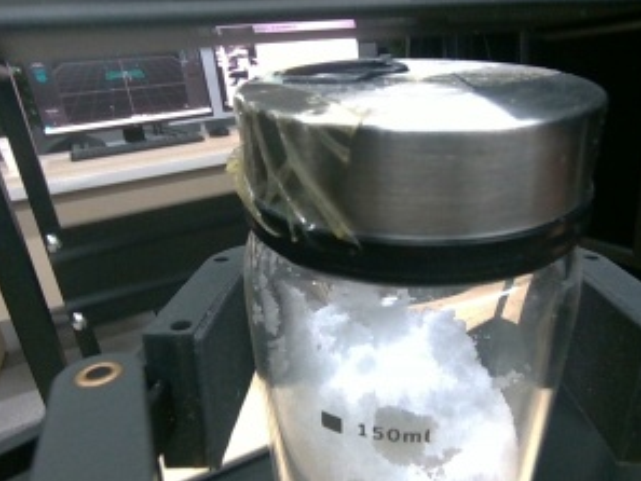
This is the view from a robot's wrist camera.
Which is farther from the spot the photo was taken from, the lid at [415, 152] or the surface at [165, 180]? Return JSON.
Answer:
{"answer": "surface at [165, 180]"}
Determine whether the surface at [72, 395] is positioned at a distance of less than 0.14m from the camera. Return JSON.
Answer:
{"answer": true}
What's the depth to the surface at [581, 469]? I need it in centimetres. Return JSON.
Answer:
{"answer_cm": 28.2}
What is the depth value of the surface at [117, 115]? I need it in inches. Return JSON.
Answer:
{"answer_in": 66.7}
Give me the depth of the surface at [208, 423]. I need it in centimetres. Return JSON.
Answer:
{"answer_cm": 7.7}
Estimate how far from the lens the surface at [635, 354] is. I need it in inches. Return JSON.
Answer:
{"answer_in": 2.7}
